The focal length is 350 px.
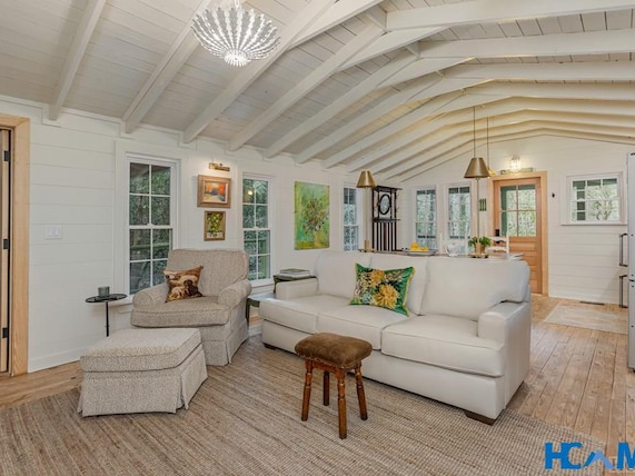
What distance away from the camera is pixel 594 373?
2873mm

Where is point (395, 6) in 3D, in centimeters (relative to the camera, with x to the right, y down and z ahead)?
(60, -177, 268)

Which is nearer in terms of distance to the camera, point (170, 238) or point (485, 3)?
point (485, 3)

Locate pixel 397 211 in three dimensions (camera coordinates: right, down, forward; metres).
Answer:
(1.74, -0.57, 7.60)

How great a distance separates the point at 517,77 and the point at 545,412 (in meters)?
2.97

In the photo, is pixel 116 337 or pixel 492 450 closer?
pixel 492 450

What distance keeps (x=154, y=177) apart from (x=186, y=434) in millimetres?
2854

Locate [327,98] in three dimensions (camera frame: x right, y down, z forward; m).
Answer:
(0.12, -1.57, 3.96)

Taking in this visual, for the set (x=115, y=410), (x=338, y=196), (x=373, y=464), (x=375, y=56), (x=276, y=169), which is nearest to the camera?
(x=373, y=464)

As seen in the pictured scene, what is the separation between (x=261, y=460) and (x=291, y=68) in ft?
10.1

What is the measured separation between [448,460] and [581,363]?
2.08 m

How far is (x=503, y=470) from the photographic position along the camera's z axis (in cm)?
175

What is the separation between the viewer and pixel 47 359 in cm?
323

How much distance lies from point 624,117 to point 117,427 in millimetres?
6057

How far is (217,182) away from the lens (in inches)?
174

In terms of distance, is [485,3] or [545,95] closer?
[485,3]

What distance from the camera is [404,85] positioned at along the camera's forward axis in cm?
417

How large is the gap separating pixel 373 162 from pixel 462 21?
3940 millimetres

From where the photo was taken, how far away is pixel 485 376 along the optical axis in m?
2.16

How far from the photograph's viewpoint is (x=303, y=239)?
18.2 ft

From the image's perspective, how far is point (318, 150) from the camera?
5137mm

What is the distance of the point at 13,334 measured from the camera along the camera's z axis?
309 cm

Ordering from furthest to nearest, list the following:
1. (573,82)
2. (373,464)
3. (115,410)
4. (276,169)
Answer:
(276,169) → (573,82) → (115,410) → (373,464)
